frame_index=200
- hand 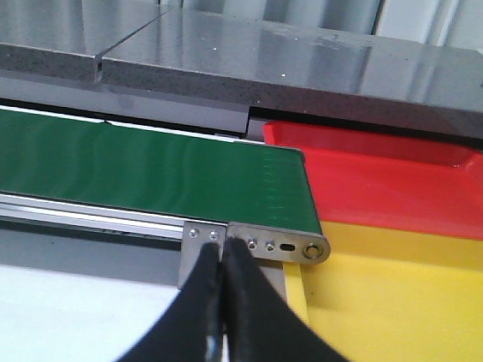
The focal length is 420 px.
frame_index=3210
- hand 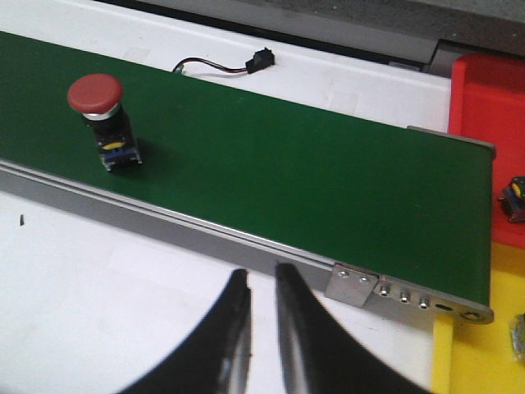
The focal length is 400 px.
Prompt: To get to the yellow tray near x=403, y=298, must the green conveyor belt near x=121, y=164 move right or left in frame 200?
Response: right

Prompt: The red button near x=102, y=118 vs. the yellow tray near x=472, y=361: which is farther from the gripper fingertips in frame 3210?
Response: yellow tray

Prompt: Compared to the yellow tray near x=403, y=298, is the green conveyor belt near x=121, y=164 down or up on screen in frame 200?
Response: up

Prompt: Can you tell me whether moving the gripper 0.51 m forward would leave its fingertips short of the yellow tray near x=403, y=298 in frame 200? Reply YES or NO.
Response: NO

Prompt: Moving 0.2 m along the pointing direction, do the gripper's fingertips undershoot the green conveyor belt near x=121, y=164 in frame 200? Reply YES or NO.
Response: YES

